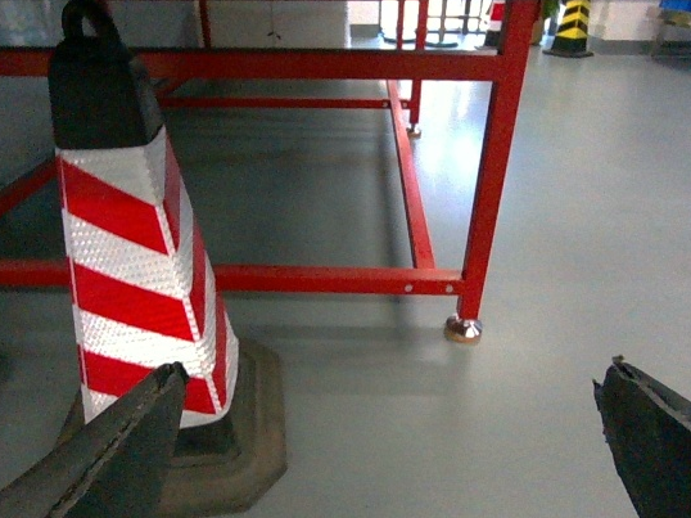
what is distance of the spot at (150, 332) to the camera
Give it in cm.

68.6 centimetres

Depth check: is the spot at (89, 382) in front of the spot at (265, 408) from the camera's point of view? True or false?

true

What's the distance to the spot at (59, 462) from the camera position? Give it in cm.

7.5 centimetres

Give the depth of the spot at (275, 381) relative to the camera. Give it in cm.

94.4 centimetres

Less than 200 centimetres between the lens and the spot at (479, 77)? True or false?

true

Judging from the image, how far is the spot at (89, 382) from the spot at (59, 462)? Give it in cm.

72.0 centimetres

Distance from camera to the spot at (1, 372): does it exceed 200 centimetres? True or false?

false

